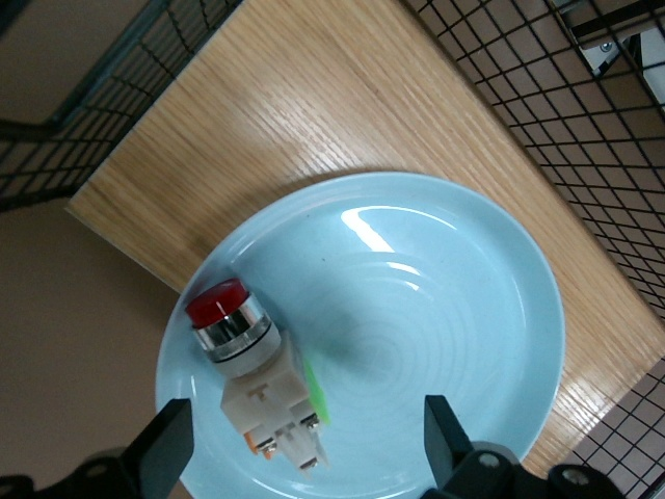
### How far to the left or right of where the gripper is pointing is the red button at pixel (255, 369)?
Left 2.0 centimeters

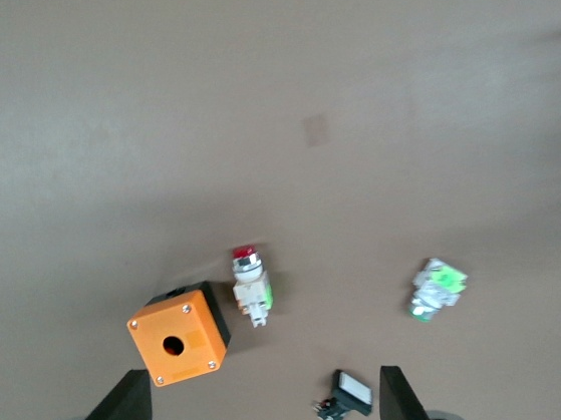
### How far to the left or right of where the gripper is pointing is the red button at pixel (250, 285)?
Left 3.3 centimeters

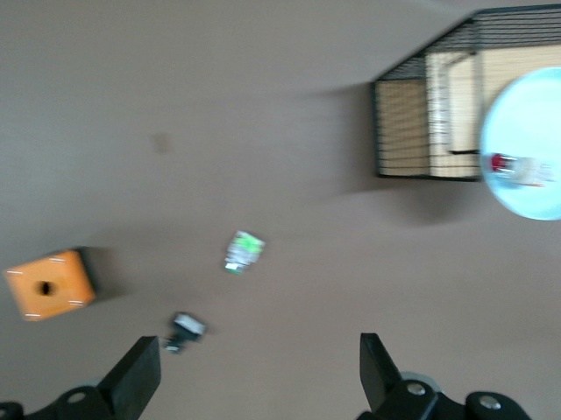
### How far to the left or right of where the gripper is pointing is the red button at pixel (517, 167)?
Right 28.6 centimeters

